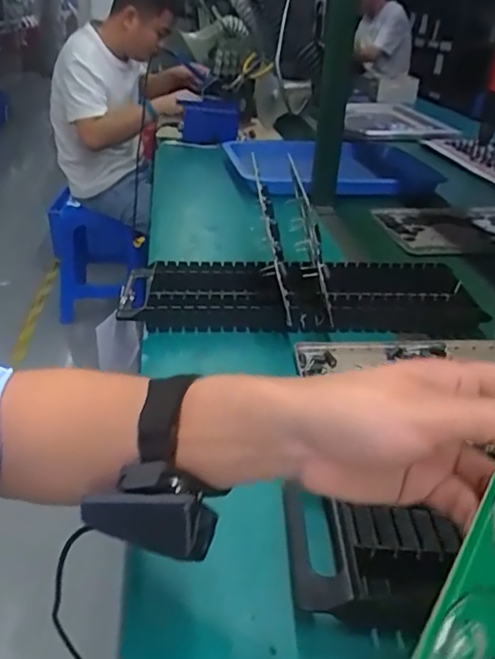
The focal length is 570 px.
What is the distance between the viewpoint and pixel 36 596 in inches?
24.65

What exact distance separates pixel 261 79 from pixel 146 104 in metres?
0.32

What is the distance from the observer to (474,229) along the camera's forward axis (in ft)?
3.34

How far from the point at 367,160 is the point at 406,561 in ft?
3.83

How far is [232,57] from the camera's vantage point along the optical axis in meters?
1.98

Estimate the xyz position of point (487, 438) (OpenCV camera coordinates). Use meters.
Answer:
(0.112, 0.051, 0.271)

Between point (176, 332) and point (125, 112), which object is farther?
point (125, 112)

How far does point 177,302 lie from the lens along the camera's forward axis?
2.206 feet

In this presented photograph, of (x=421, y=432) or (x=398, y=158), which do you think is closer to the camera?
(x=421, y=432)

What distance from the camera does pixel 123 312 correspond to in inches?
26.44

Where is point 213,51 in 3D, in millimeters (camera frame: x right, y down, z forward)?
(-123, -1022, 2065)

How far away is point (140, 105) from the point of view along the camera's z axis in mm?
1587

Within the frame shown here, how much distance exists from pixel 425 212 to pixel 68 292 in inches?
55.61

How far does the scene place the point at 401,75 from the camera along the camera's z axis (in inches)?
86.69

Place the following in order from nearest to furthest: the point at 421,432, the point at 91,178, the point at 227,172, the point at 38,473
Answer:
the point at 421,432
the point at 38,473
the point at 227,172
the point at 91,178

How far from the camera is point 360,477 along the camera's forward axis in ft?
0.94

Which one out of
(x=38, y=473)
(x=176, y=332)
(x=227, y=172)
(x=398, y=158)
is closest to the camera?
(x=38, y=473)

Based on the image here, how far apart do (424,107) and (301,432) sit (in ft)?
6.81

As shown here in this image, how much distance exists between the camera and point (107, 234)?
1.97 meters

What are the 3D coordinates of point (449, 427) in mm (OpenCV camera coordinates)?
(93, 45, 266)

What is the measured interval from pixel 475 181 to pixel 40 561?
3.580ft

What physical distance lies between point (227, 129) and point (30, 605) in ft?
3.60

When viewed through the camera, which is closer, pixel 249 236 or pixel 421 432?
pixel 421 432
